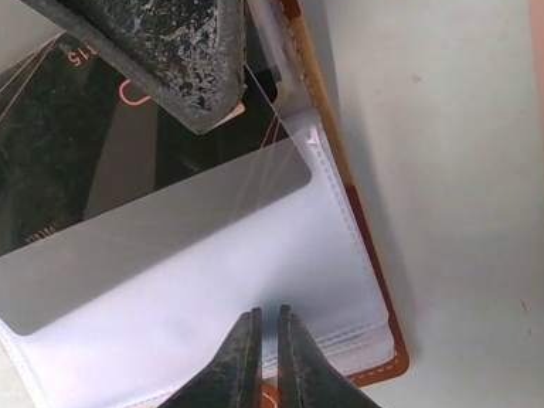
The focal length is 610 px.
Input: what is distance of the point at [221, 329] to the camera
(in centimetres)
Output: About 15.3 cm.
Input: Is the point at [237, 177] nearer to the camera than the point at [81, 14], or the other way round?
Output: The point at [81, 14].
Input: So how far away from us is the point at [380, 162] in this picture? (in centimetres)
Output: About 15.6 cm.
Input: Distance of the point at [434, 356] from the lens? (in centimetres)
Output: About 17.2 cm.
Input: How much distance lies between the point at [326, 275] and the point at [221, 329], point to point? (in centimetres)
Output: About 3.0 cm.
